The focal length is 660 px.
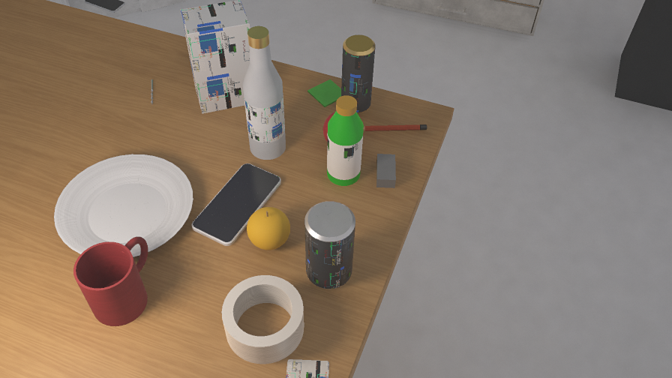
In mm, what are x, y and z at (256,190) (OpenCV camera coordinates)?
(-125, 2, 1025)

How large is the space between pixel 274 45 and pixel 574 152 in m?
1.130

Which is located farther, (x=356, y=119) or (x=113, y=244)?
(x=356, y=119)

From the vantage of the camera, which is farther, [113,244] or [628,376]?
[628,376]

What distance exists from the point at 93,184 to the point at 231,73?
0.286 meters

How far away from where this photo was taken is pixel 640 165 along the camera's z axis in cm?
209.2

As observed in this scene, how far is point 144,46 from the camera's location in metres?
1.263

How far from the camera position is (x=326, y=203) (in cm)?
86.5

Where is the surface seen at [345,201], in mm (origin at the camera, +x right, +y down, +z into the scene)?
(15, 19, 1025)

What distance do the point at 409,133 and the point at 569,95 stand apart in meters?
1.384

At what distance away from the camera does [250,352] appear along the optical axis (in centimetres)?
82.6

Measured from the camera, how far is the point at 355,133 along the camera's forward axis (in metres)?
0.964

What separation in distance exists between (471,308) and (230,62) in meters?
1.001

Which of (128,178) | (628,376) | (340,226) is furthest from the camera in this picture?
(628,376)

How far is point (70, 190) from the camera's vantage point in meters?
1.001

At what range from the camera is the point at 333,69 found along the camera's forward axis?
236.7 centimetres

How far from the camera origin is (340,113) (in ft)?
3.098

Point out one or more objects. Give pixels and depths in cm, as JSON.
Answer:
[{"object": "block", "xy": [385, 171], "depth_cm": 104.1}, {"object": "bottle", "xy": [263, 99], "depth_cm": 97.7}, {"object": "plate", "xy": [124, 203], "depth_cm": 100.8}]
